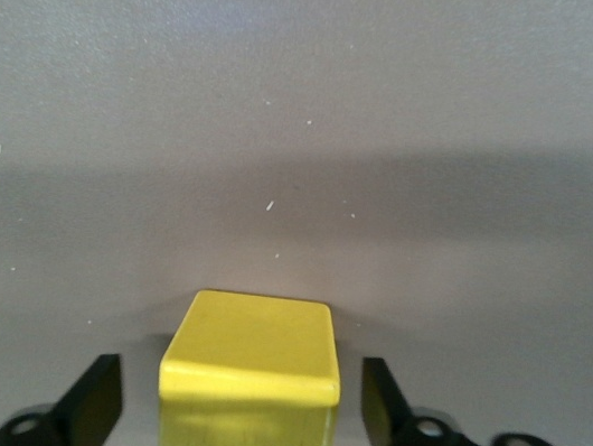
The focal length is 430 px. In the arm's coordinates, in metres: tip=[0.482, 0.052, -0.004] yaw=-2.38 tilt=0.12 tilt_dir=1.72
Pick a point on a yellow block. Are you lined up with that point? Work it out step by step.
Yellow block: pixel (251, 370)
Going straight down, the gripper lands at: (246, 370)
Gap right in the picture ≈ 0.006 m
Gap up in the picture ≈ 0.026 m
Picture right, in the arm's axes = (cos(yaw), sin(yaw)) = (cos(-2.38), sin(-2.38)) = (-0.724, -0.690)
Picture up, in the arm's axes = (-sin(yaw), cos(yaw)) = (0.690, -0.724)
Move = gap right × picture right + gap up × picture up = 0.006 × (-0.724, -0.690) + 0.026 × (0.690, -0.724) = (0.014, -0.023) m
Target = tip + move = (0.482, 0.052) + (0.014, -0.023) = (0.496, 0.029) m
Length of the move = √(0.014² + (-0.023)²) = 0.027 m
Lined up (within 0.02 m)? 0.027 ≥ 0.02, so no
